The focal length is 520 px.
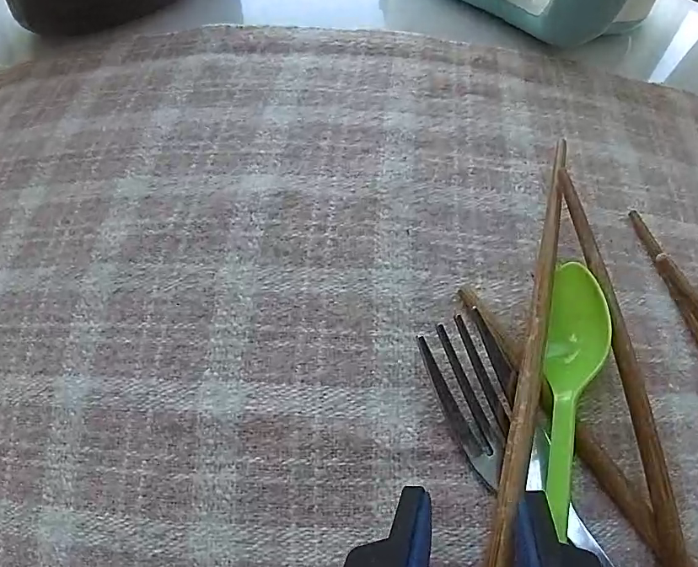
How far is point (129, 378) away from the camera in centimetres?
14.2

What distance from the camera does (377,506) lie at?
12.5 centimetres

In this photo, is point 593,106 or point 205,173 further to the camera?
point 593,106

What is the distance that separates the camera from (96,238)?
0.168 meters

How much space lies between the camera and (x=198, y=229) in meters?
0.170

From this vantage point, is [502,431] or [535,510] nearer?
[535,510]

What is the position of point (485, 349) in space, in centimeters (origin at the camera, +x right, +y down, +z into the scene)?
(4.0, 1.9, 14.9)

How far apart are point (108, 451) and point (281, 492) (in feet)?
0.173

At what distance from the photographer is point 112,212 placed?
0.174 metres

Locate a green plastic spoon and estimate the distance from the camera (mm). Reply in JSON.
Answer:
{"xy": [572, 364], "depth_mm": 139}

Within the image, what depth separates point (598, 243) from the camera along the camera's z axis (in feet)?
0.569

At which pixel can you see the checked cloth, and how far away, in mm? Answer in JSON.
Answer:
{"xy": [130, 313], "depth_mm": 154}

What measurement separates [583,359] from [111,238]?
0.520 feet

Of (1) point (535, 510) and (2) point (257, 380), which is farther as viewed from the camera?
(2) point (257, 380)

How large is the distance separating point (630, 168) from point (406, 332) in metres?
0.130

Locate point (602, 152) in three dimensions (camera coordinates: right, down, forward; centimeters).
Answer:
(10.5, -6.1, 20.1)

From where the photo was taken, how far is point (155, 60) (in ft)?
0.733

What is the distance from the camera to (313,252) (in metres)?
0.166

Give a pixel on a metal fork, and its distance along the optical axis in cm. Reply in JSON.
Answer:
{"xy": [462, 389], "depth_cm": 14.2}

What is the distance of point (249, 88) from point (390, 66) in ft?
0.206
